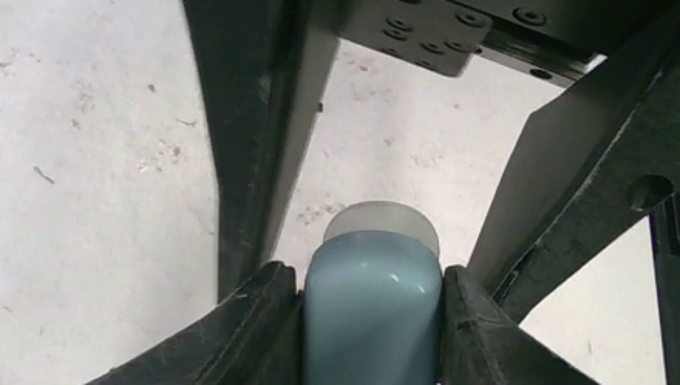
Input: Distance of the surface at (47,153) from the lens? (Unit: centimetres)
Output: 35.2 centimetres
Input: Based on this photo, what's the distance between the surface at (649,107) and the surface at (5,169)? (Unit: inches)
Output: 12.6 inches
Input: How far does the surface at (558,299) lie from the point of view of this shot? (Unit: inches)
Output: 16.0 inches
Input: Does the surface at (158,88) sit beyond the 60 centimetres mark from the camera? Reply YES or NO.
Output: NO
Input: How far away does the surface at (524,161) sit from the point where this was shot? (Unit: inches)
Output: 6.6 inches
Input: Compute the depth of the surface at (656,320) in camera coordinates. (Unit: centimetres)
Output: 42.0 centimetres
